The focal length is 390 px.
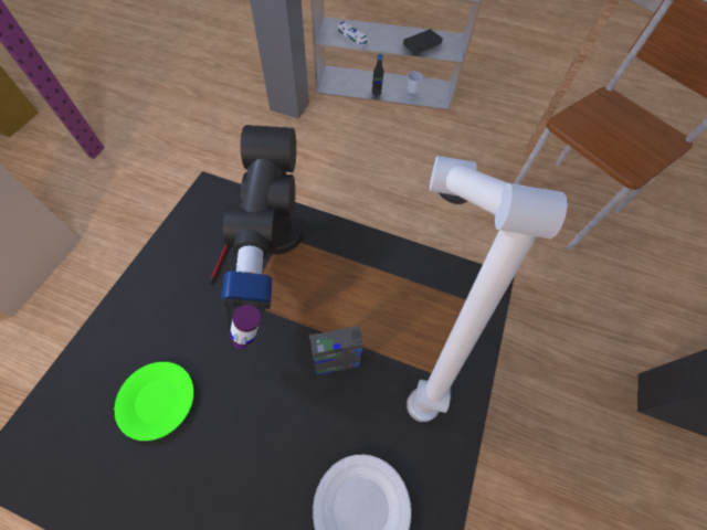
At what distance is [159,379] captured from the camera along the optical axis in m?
0.873

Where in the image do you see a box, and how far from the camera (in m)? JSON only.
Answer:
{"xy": [336, 350], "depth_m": 0.759}

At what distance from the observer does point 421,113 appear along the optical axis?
89.04 inches

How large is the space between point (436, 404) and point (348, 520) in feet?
0.937

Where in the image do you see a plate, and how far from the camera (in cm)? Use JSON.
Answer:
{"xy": [154, 401], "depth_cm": 85.0}

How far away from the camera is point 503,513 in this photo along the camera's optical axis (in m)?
1.299

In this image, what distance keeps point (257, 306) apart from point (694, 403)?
1434 mm

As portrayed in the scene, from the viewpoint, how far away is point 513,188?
0.411m

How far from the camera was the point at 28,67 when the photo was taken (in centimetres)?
157.2

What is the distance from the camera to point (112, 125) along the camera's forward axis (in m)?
2.129

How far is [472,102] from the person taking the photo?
7.628 feet

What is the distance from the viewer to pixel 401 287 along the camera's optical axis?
1.010 m

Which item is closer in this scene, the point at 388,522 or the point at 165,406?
the point at 388,522

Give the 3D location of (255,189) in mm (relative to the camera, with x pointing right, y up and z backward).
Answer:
(-219, 170, -870)

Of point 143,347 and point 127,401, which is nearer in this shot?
point 127,401

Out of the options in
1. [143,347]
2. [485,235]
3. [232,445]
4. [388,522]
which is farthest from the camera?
[485,235]

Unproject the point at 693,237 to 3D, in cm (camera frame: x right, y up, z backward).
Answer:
(165.1, 13.2, -188.6)

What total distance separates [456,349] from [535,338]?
3.845 feet

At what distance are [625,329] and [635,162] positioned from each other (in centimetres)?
68.6

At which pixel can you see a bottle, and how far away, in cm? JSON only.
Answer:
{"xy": [244, 326], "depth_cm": 71.1}
